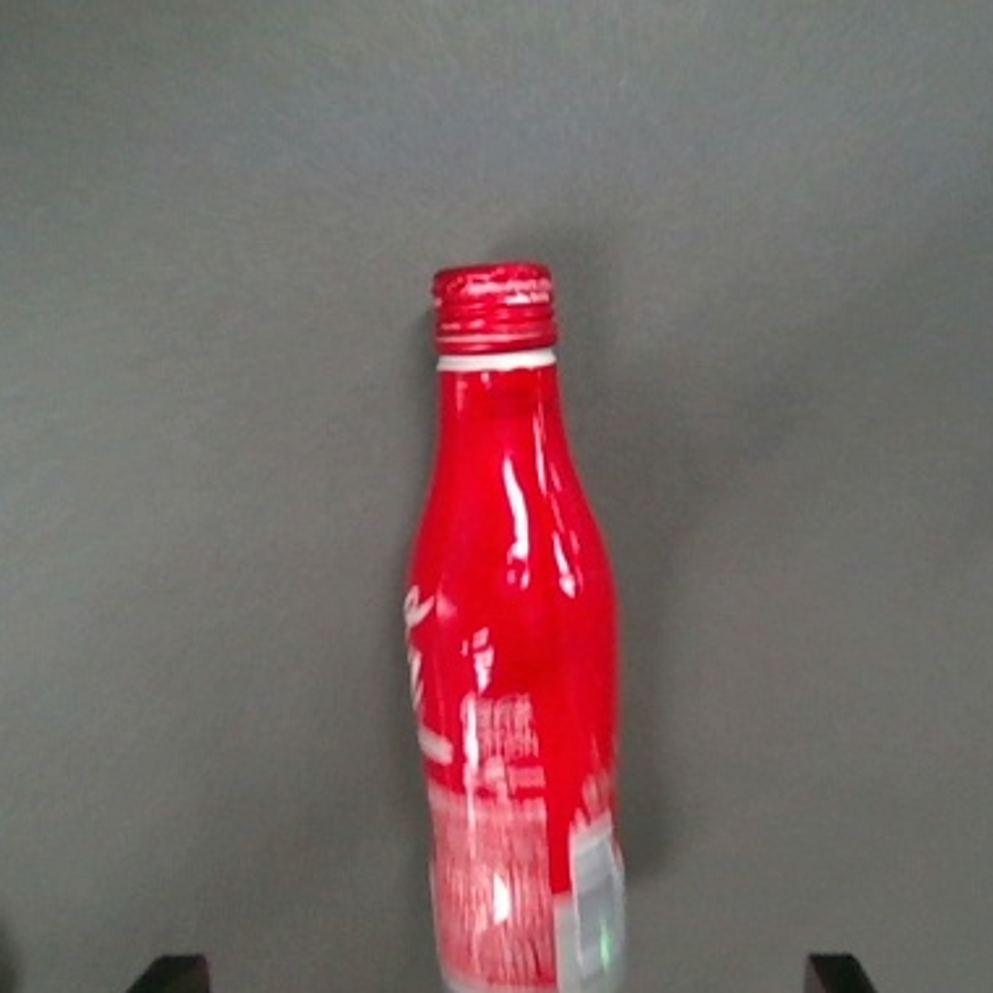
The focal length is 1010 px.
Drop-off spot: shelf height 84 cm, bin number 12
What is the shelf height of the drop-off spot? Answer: The shelf height is 84 cm.
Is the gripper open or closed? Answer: The gripper is open.
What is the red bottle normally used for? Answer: It is normally used for holding a drink.
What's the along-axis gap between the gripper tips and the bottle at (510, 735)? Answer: Roughly 75 mm ahead of the tips.
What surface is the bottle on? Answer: A plain grey surface
